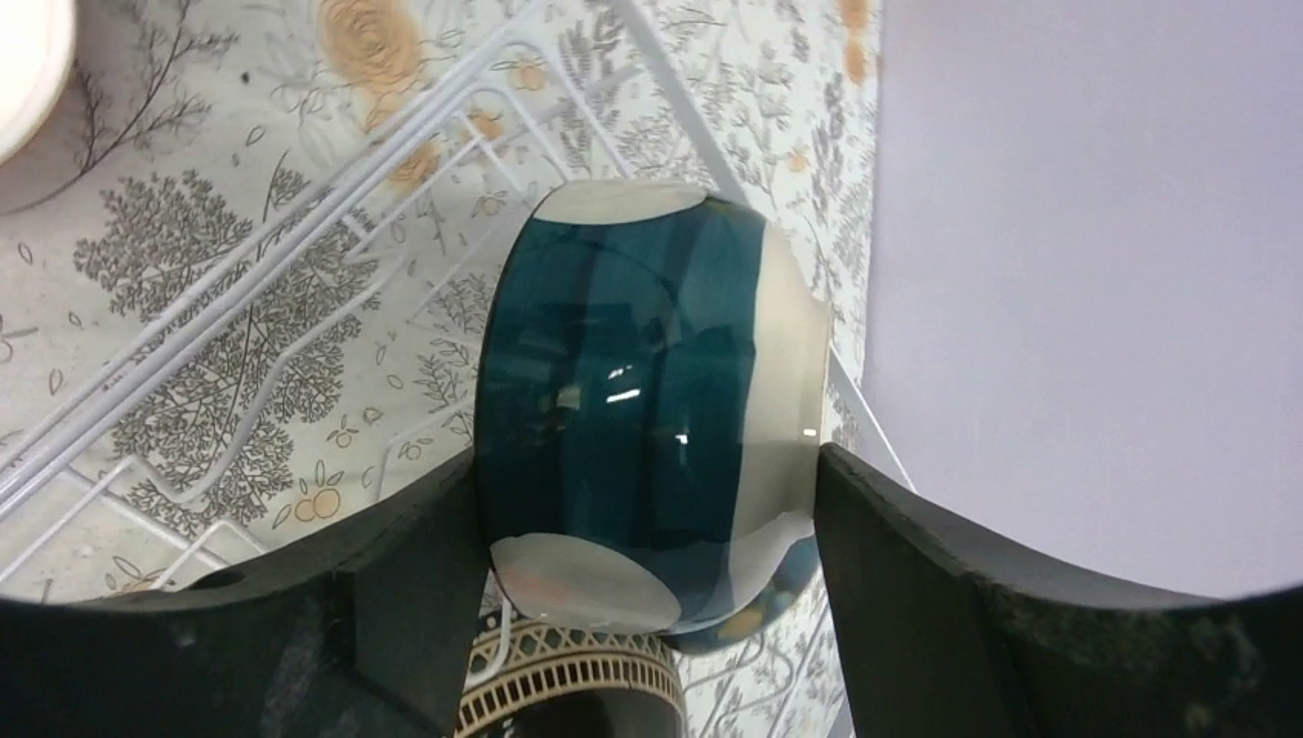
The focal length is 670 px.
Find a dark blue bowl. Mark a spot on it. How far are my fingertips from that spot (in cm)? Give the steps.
Where the fingertips would meet: at (654, 458), depth: about 14.9 cm
Dark blue bowl: at (638, 408), depth: about 11.9 cm
Forward = object depth - fingertip depth = 11.9 - 14.9 = -3.0 cm
Right of the fingertips: about -0.3 cm
Down from the fingertips: about -1.3 cm
Total distance = sqrt(forward^2 + right^2 + down^2) = sqrt((-3.0)^2 + (-0.3)^2 + (-1.3)^2) = 3.3 cm
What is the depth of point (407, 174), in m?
0.266
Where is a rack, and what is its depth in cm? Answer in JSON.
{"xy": [277, 292], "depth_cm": 23.7}
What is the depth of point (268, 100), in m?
0.231
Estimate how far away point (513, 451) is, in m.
0.123
